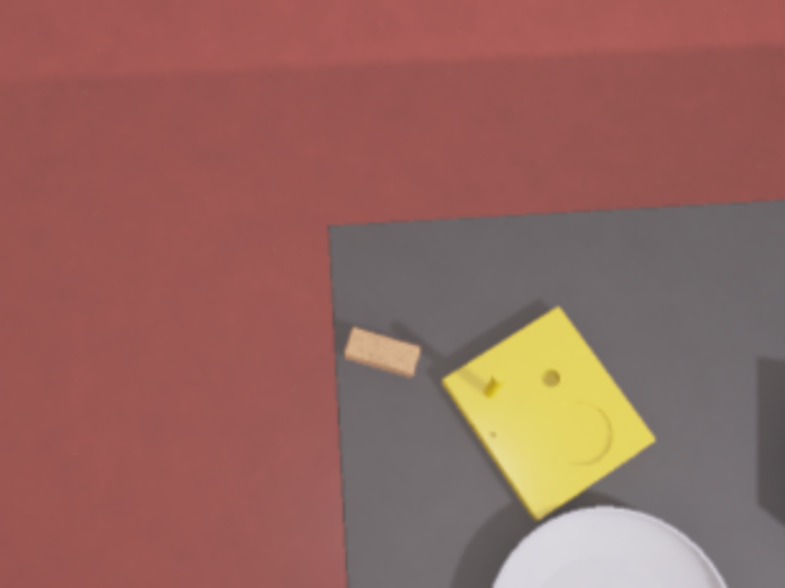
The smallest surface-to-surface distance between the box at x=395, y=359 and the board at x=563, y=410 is 2.6cm.
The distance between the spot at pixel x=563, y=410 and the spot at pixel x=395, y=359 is 14.5cm.
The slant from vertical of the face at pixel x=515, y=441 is 90°.
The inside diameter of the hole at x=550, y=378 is 1.6cm.
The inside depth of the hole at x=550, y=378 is 1.1cm.
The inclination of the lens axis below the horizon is 70°.
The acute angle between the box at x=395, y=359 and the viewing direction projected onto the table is 75°.
